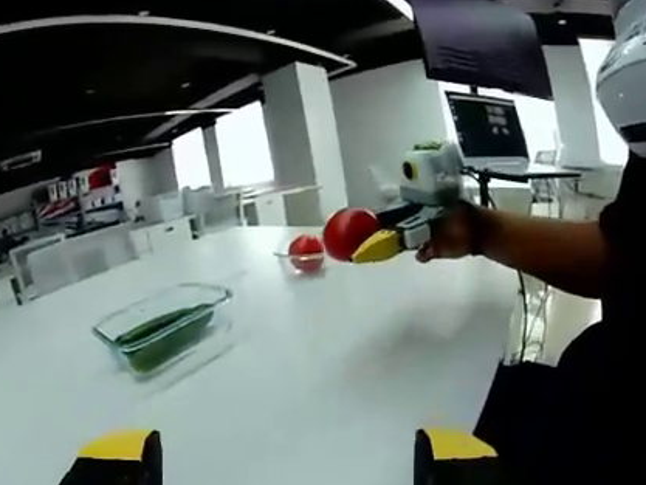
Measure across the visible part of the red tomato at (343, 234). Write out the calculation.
Real size ≈ 6.6 cm
Endpoints: (327, 251), (368, 211)
Size in pixels = sqrt((368 - 327)^2 + (251 - 211)^2) = 57 px
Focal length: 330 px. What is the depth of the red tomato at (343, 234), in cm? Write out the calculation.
Depth = focal length * real size / size in pixels = 330 * 6.6 / 57 = 38.2 cm
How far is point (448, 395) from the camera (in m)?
0.263
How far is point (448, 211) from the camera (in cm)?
35.8
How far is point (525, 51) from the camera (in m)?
0.676
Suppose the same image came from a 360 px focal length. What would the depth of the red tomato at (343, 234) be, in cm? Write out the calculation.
Depth = focal length * real size / size in pixels = 360 * 6.6 / 57 = 41.7 cm
